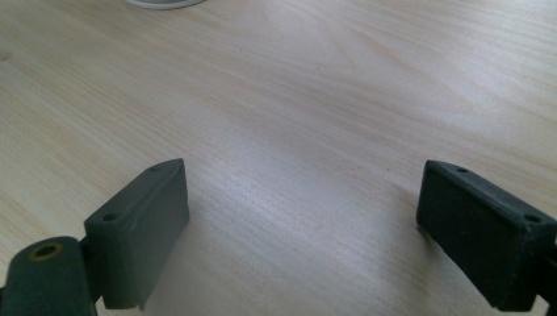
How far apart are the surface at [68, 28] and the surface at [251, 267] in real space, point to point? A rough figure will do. Roughly 6 inches
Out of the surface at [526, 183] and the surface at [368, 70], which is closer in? The surface at [526, 183]
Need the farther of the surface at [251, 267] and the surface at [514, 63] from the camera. The surface at [514, 63]
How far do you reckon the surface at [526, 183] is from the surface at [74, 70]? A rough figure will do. Roughly 8 inches
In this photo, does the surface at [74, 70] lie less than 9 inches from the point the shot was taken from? Yes
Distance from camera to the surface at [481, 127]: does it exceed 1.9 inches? Yes
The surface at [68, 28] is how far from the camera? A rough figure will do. Roughly 6 inches
